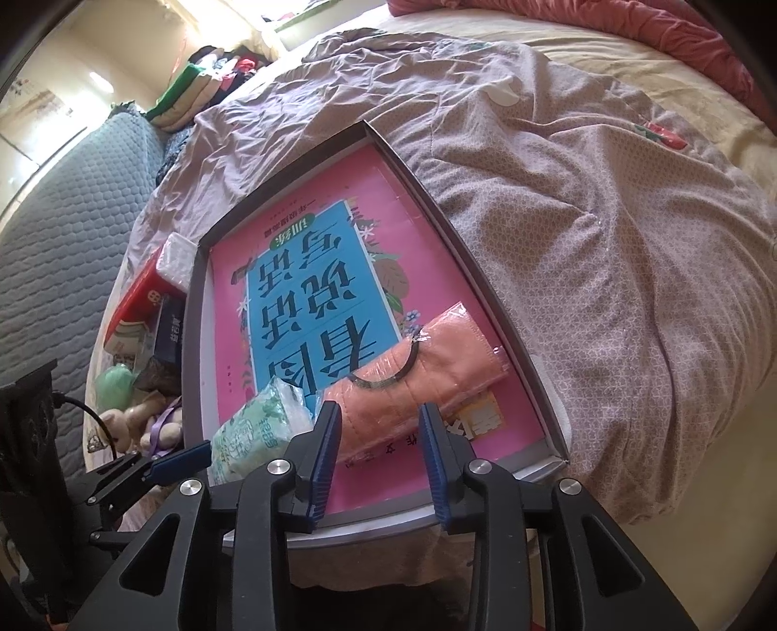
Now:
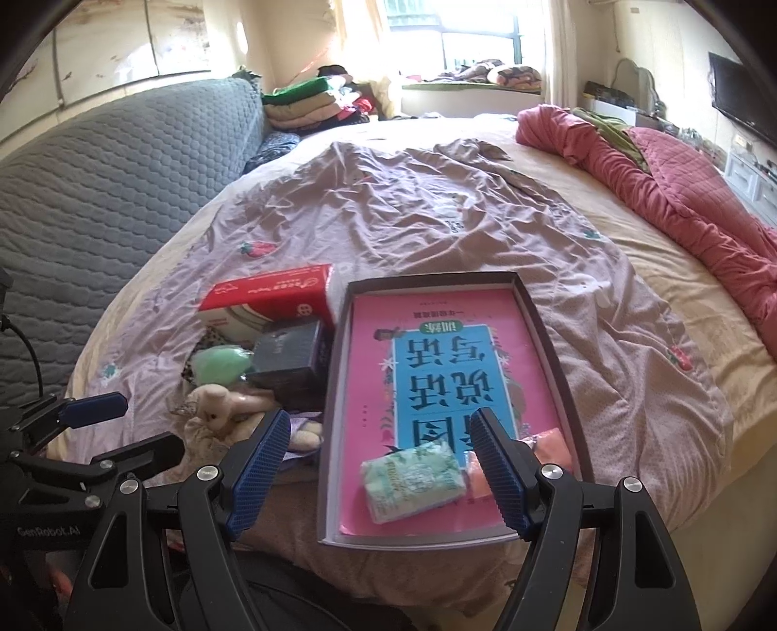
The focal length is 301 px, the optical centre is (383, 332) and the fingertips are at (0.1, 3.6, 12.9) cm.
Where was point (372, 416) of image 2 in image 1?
[235, 376]
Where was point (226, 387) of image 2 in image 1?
[117, 408]
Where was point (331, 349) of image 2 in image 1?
[183, 321]
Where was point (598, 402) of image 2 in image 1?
[538, 232]
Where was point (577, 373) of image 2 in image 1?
[480, 200]
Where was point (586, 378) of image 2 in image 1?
[498, 200]
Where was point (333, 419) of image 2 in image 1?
[199, 396]
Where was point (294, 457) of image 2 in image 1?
[161, 456]
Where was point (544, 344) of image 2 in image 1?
[414, 186]
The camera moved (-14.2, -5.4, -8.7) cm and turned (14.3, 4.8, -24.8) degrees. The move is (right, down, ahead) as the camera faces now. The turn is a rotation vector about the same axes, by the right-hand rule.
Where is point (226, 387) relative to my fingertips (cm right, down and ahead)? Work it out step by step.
Same point in image 1: (117, 408)
Lens distortion: too large to triangulate
Estimated depth ≈ 26.8 cm
Right of the camera ≈ -15.7 cm
Down from the camera ≈ 5.5 cm
Offset = (right, down, depth) - fingertips = (-15.7, 5.5, 26.8) - (0.1, 3.6, 12.9) = (-15.8, 1.9, 13.9) cm
If I closed now, would that point be between the fingertips? no
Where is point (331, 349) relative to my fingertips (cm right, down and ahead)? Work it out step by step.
Same point in image 1: (183, 321)
Lens distortion: too large to triangulate
Estimated depth ≈ 33.2 cm
Right of the camera = (x - centre x) × depth / focal length = (331 - 383) × 33.2 / 301 = -5.7 cm
Down from the camera = (y - centre y) × depth / focal length = (349 - 332) × 33.2 / 301 = 1.9 cm
Offset = (right, down, depth) - fingertips = (-5.7, 1.9, 33.2) - (0.1, 3.6, 12.9) = (-5.8, -1.7, 20.3) cm
If I closed now, would that point be between the fingertips? no
